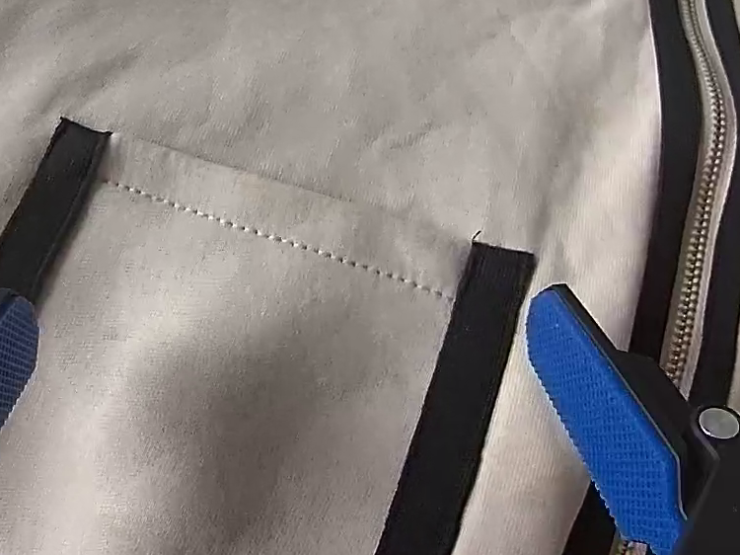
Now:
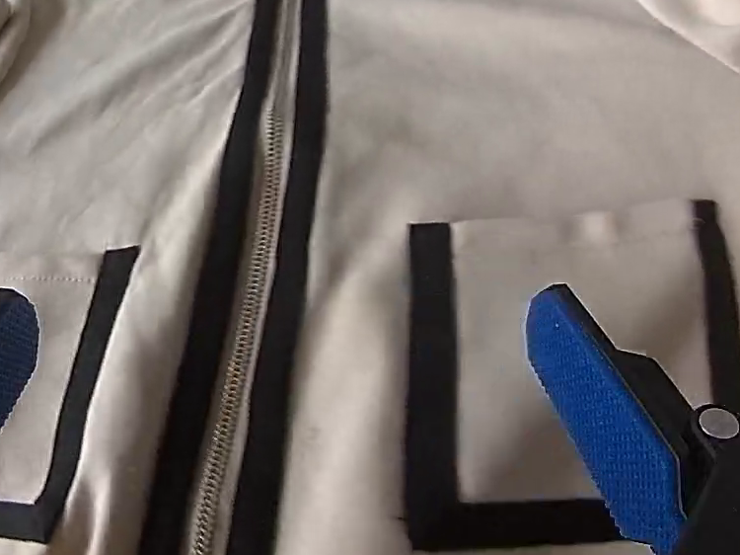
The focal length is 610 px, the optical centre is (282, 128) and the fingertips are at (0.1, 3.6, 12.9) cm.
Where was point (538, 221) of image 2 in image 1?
out of view
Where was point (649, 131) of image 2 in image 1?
out of view
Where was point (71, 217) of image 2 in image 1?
[395, 140]
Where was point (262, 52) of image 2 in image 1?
out of view
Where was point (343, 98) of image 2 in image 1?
out of view
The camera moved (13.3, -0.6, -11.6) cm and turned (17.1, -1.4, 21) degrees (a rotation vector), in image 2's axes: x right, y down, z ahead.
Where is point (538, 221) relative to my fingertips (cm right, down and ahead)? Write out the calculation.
In image 1: out of view, so can't triangulate
Depth by eye ≈ 20.1 cm
Right of the camera ≈ 9.1 cm
Down from the camera ≈ 3.3 cm
Offset = (right, down, depth) − fingertips = (9.1, 3.3, 20.1) − (0.1, 3.6, 12.9) = (9.0, -0.3, 7.2) cm
Between the fingers? no
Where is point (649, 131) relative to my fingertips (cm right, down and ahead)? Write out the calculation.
In image 1: out of view, so can't triangulate
Depth by eye ≈ 21.1 cm
Right of the camera ≈ 14.6 cm
Down from the camera ≈ 0.1 cm
Offset = (right, down, depth) − fingertips = (14.6, 0.1, 21.1) − (0.1, 3.6, 12.9) = (14.5, -3.5, 8.2) cm
Between the fingers? no
